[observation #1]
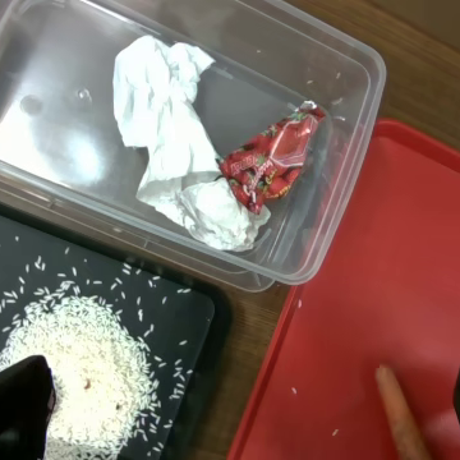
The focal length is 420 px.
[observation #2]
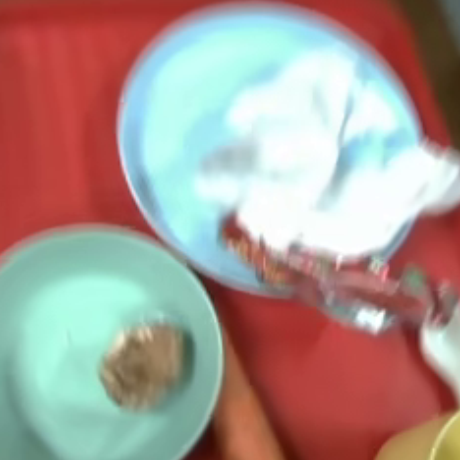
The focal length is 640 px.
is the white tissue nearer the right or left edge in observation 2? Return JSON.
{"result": "right"}
